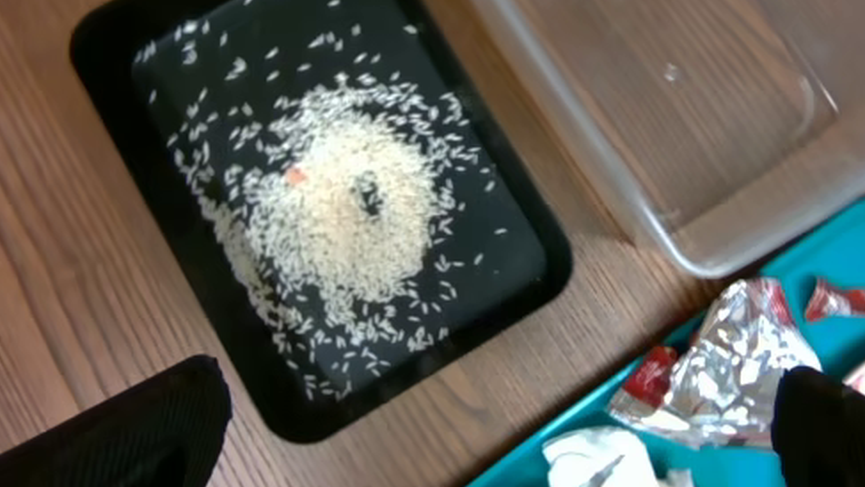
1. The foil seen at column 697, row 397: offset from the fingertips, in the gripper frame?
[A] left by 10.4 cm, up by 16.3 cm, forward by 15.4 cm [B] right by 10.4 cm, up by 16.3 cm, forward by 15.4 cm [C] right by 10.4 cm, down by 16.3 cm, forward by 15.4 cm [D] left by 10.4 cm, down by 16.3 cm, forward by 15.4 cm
[C]
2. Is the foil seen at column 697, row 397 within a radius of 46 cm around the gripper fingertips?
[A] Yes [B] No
[A]
